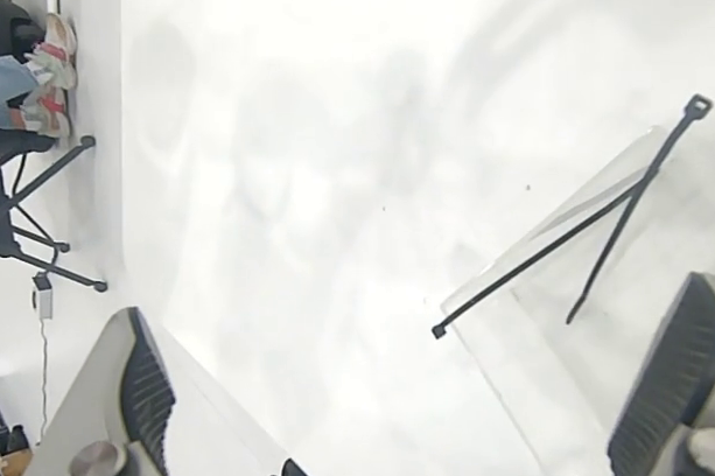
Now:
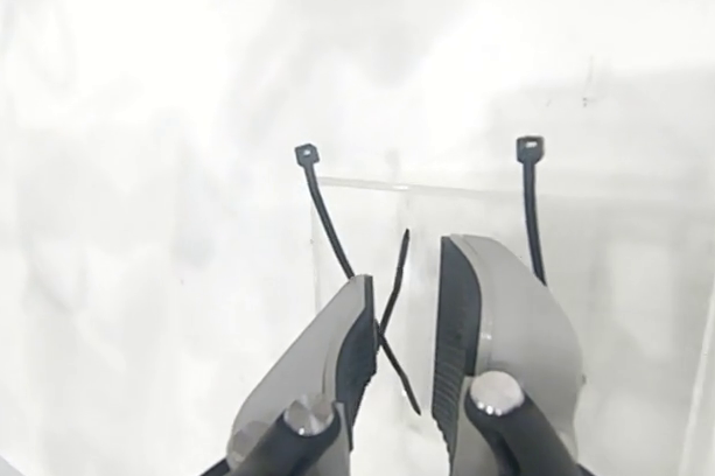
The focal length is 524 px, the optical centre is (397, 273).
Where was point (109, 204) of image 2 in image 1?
[325, 130]
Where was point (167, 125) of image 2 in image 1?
[402, 63]
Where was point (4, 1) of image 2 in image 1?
out of view
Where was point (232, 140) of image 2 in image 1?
[468, 84]
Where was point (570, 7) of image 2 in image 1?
out of view
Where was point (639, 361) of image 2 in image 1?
out of view
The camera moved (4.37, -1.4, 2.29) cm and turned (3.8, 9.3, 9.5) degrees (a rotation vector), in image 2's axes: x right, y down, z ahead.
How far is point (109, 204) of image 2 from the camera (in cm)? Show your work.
Match in image 1: (325, 130)
Lens distortion: small
Without the rotation = (325, 130) rotated by (-3.8, -9.3, -9.5) degrees = (217, 183)
Parallax in x = 217 − 109 = 108 px
Pixels from centre = 217 − 397 = -180 px
Depth = (focal length × move right − pixels from centre × move ahead) / parallax = (524 × 4.37 − (-180) × 2.29) / 108 = (2289.88 − (-412.2)) / 108 = 2702.08 / 108 = 25.0 cm
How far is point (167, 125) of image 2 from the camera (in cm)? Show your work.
Match in image 1: (402, 63)
Lens distortion: small
Without the rotation = (402, 63) rotated by (-3.8, -9.3, -9.5) degrees = (286, 108)
Parallax in x = 286 − 167 = 119 px
Pixels from centre = 286 − 397 = -111 px
Depth = (focal length × move right − pixels from centre × move ahead) / parallax = (524 × 4.37 − (-111) × 2.29) / 119 = (2289.88 − (-254.19)) / 119 = 2544.07 / 119 = 21.4 cm
